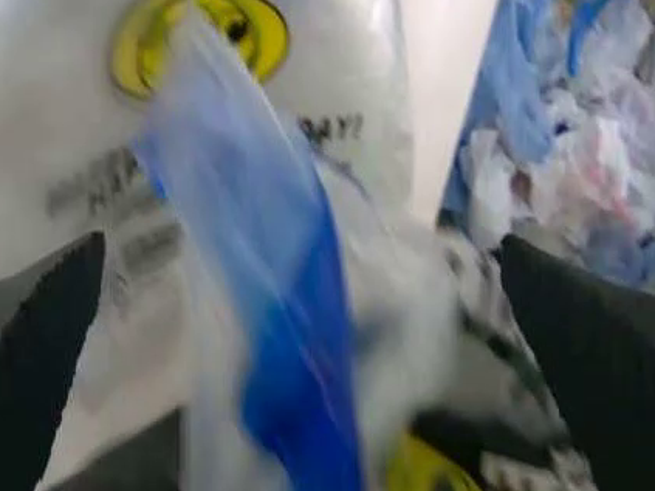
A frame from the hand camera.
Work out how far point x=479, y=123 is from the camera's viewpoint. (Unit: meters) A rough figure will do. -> 0.93 m.
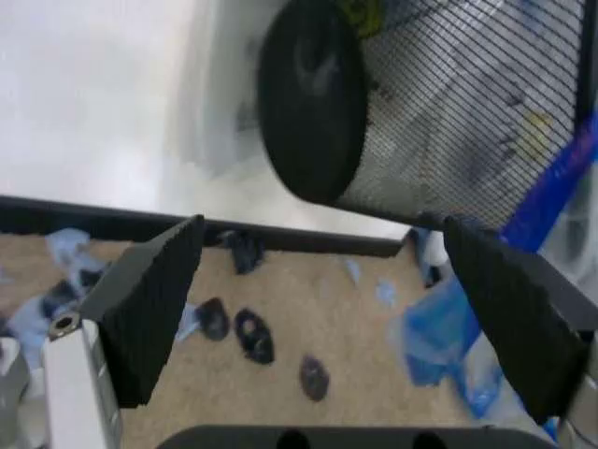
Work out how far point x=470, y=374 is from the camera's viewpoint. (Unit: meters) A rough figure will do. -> 0.71 m.
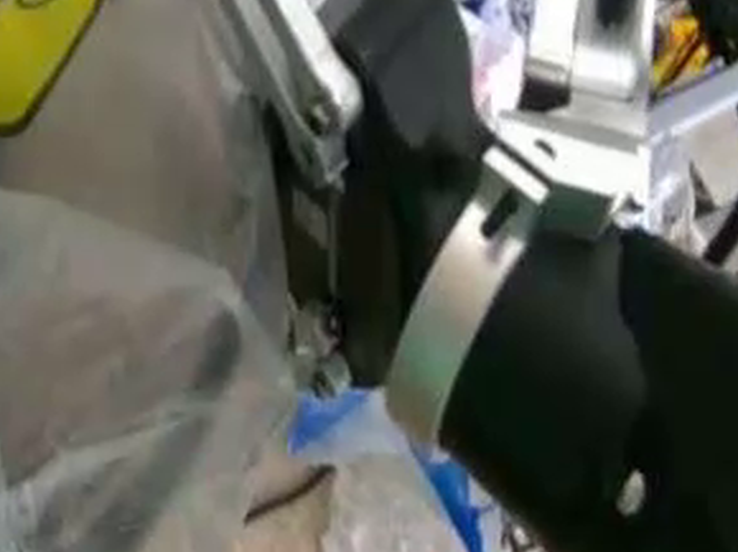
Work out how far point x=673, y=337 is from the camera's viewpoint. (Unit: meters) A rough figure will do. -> 0.12 m.
